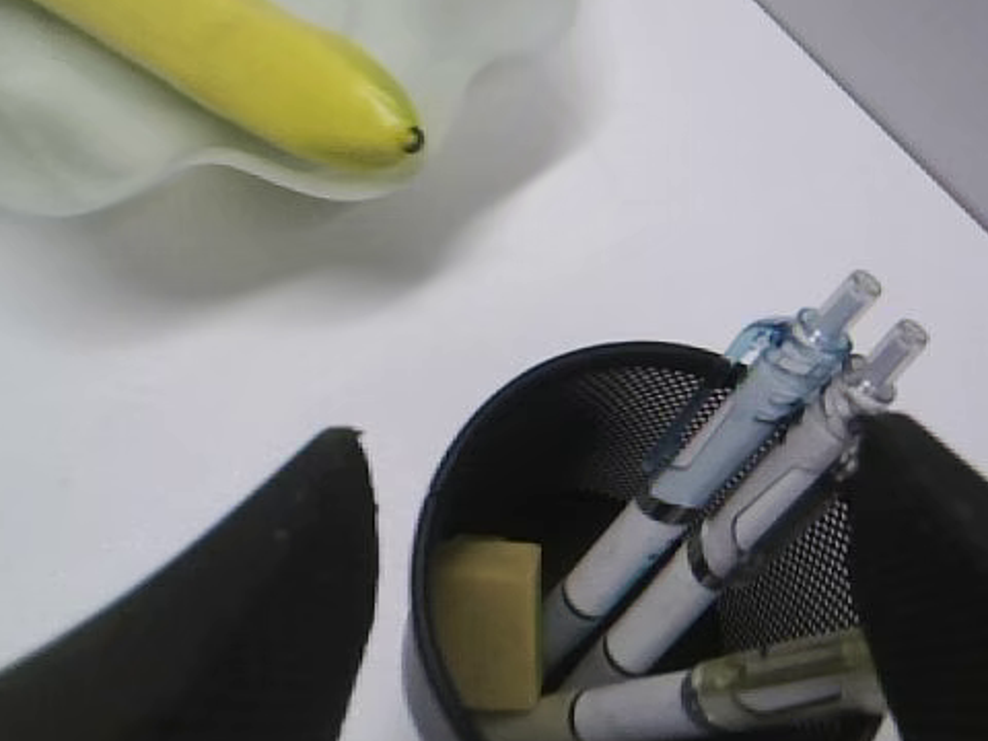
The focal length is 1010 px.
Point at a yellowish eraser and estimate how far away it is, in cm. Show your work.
Position in the image: (486, 618)
Opposite edges: (483, 537), (486, 712)
Span in the image = sqrt((486 - 483)**2 + (712 - 537)**2) = 175 px
Actual span ~ 3.2 cm
Distance from the camera = focal length * actual span / span in the image = 1010 * 3.2 / 175 = 18.5 cm
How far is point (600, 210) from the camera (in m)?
0.295
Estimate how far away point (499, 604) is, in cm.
18.7
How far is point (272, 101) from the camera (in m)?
0.240
